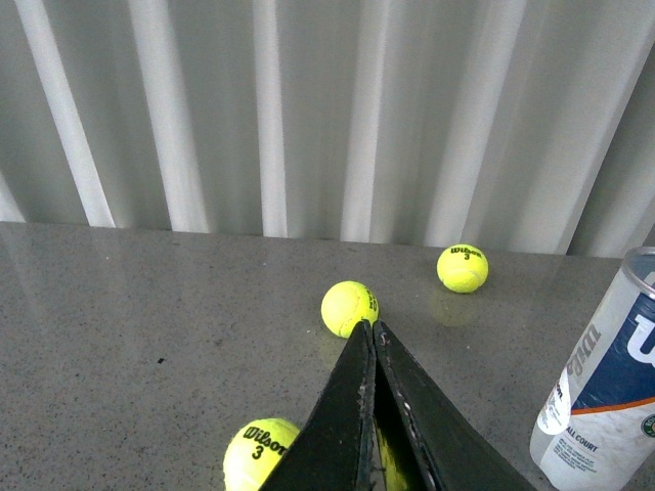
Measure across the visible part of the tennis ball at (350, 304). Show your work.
Real size: about 6.6 cm
Edge pixels: (322, 321), (372, 293)
Size in pixels = sqrt((372 - 322)^2 + (321 - 293)^2) = 57 px
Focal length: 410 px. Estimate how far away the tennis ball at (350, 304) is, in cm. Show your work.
Depth = focal length * real size / size in pixels = 410 * 6.6 / 57 = 47.5 cm
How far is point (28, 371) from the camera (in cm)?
41.4
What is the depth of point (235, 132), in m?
0.62
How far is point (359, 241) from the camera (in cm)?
68.8
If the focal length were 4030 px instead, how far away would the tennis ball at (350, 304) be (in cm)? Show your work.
Depth = focal length * real size / size in pixels = 4030 * 6.6 / 57 = 466.6 cm
